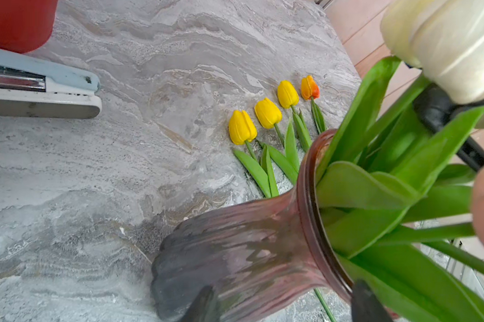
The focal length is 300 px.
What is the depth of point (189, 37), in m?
0.440
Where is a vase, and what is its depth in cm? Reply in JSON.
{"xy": [254, 248], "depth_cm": 19.3}
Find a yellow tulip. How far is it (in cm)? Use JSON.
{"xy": [242, 127], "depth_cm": 39.8}
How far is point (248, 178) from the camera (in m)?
0.401
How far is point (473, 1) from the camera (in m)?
0.092
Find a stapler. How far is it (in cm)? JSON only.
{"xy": [9, 83], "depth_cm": 24.2}
